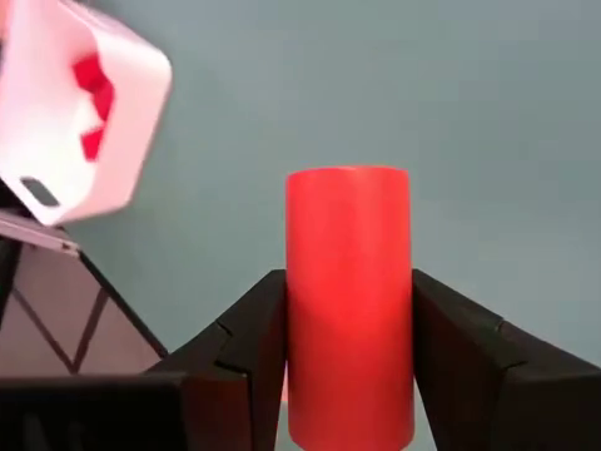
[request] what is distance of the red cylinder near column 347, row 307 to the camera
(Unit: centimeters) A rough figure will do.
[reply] 8
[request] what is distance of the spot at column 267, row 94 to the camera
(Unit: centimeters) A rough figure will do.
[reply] 35
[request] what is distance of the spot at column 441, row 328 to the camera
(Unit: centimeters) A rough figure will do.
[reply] 8
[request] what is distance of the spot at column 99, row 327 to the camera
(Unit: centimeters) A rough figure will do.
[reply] 206
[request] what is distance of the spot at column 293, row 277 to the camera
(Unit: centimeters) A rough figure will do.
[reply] 9
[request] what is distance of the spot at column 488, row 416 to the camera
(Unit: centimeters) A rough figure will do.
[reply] 6
